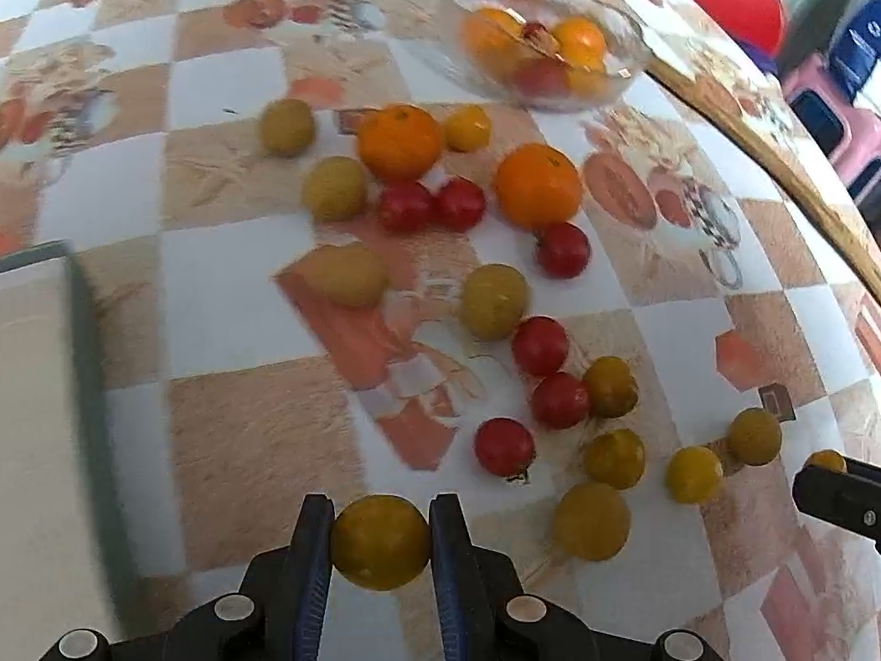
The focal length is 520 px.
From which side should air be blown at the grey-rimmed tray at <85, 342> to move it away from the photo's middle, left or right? right
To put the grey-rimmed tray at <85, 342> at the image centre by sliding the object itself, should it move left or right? right
